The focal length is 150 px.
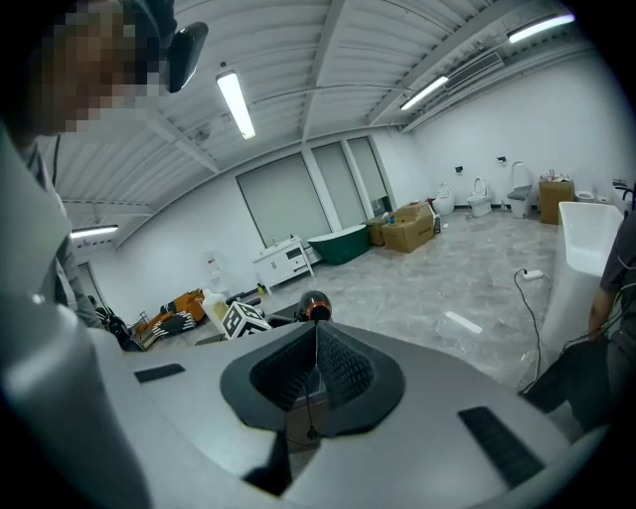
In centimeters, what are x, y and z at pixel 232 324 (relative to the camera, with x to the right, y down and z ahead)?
(-18.3, 15.1, 27.6)

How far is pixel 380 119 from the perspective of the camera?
2.94m

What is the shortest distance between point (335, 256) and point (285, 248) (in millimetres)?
1014

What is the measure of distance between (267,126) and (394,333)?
3.58 meters

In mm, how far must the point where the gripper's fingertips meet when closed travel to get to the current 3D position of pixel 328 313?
262

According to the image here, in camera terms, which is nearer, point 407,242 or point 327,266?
point 407,242

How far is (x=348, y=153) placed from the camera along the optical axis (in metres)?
3.31

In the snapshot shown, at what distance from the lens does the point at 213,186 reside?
2.82 m

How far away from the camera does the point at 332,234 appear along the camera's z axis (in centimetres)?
329.4

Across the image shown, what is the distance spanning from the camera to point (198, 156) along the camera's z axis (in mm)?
1760

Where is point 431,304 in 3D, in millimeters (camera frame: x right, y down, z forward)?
(1137, 513, 1248)

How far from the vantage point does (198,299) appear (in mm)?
2348

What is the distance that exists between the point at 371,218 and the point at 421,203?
145.9cm

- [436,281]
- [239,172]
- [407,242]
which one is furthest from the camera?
[239,172]

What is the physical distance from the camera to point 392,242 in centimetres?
269.9

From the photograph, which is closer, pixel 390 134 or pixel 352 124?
pixel 352 124

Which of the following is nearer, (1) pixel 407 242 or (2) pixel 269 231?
(1) pixel 407 242

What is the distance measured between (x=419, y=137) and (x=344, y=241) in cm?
416.1

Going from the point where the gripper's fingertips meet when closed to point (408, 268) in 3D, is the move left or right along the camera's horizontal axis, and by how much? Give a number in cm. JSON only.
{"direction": "right", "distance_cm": 132.5}

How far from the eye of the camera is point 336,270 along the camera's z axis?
2.88 metres

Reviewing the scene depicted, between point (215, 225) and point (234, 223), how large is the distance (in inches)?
17.86

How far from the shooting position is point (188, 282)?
9.853ft

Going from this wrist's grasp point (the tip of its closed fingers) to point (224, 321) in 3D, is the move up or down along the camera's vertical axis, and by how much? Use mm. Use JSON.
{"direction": "down", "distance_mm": 103}

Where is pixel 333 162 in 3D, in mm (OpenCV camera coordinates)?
(382, -2268, 3394)

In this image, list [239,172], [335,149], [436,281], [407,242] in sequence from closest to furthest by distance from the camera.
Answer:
[436,281]
[407,242]
[239,172]
[335,149]

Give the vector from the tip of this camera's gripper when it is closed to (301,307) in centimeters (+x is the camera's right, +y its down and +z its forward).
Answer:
(-3.6, 8.7, 26.7)

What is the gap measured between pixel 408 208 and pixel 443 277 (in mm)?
1571
